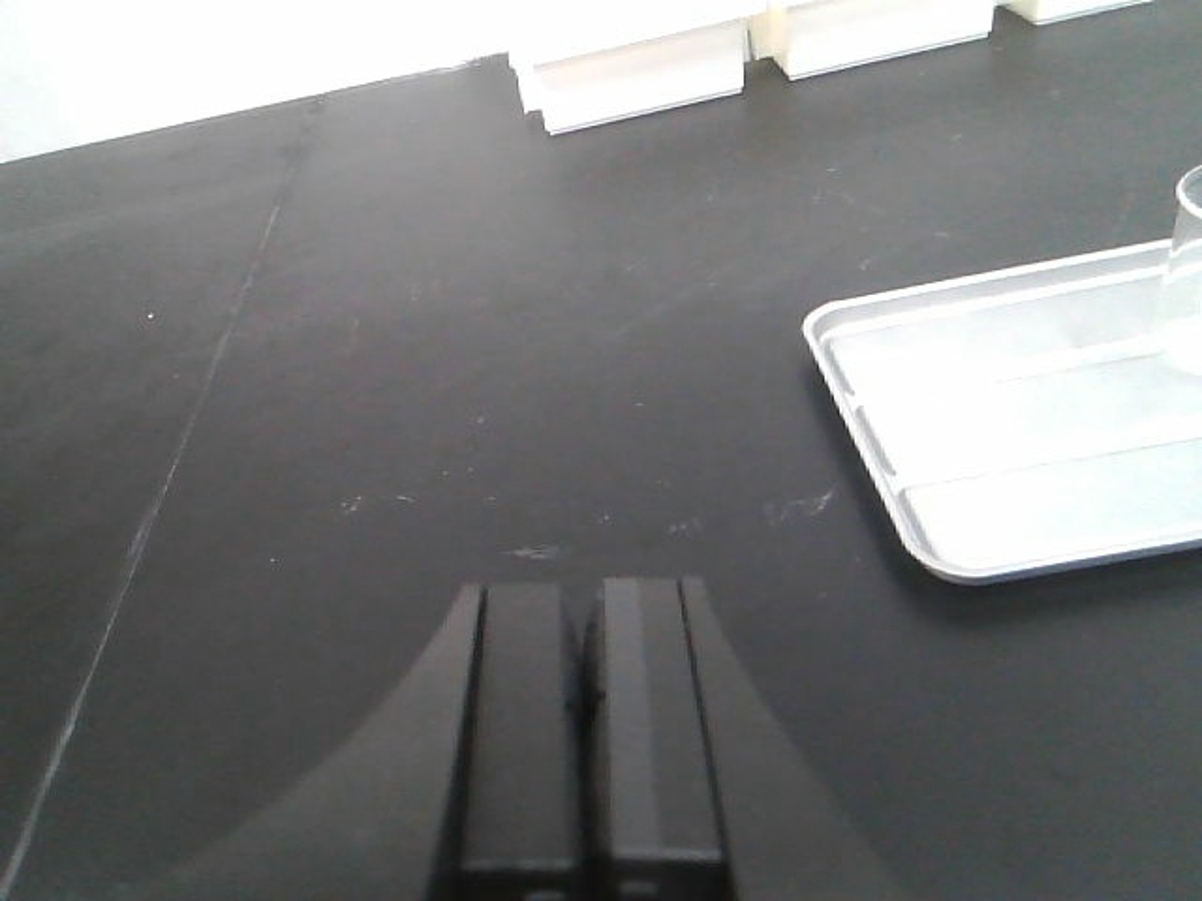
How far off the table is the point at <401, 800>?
about 0.156 m
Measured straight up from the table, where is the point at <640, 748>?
about 0.148 m
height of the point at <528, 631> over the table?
about 0.143 m
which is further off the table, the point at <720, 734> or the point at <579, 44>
the point at <720, 734>
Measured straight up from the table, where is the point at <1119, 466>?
about 0.000 m
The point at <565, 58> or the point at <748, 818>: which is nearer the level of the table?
the point at <565, 58>
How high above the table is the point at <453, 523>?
about 0.000 m
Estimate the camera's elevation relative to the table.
about 0.221 m
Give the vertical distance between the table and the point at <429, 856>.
about 0.159 m
